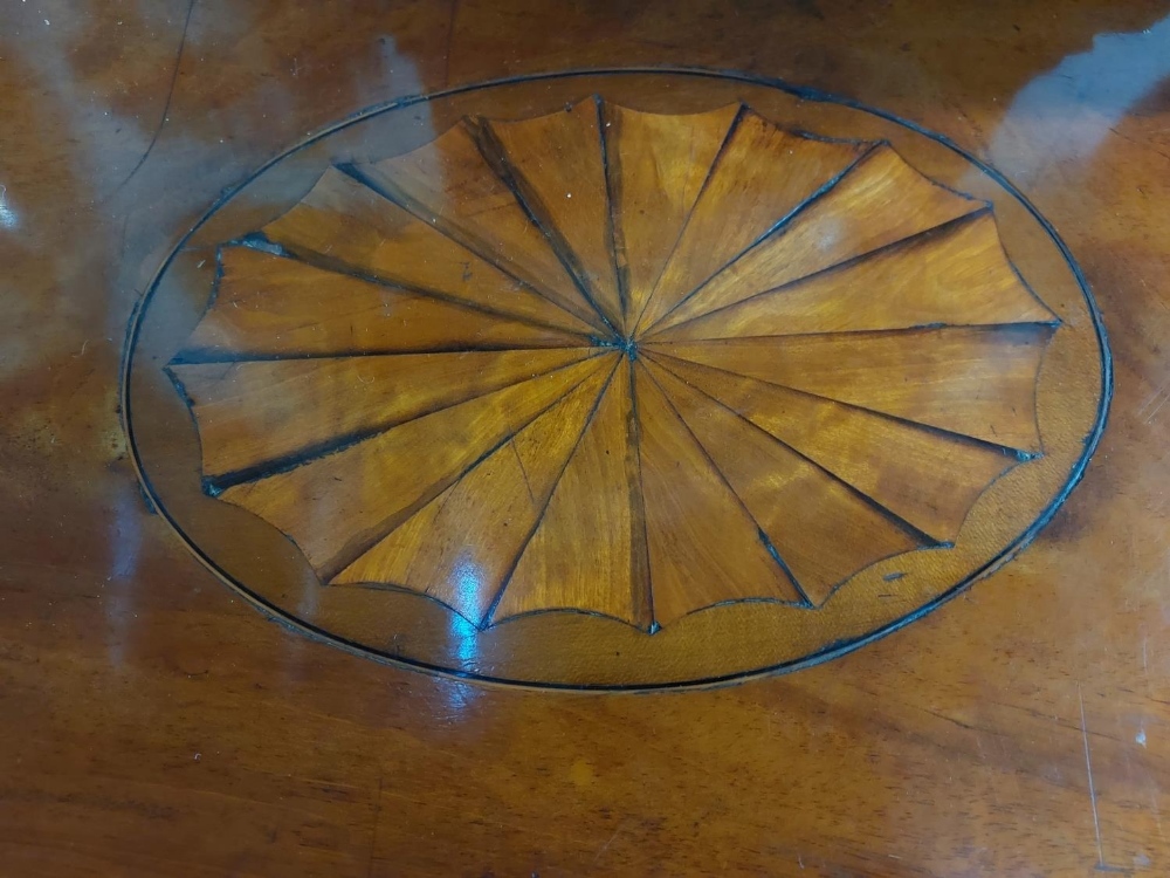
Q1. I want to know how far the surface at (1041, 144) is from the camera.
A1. Estimated at 19.5 cm.

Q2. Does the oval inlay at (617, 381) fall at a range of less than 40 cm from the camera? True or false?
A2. true

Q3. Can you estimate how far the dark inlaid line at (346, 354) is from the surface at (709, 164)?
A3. Roughly 5.8 cm in a straight line.

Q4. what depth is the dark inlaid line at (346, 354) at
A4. It's roughly 18.2 cm from the lens.

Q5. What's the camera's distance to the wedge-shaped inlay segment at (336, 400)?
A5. About 17.9 cm.

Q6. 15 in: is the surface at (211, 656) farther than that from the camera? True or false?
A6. false

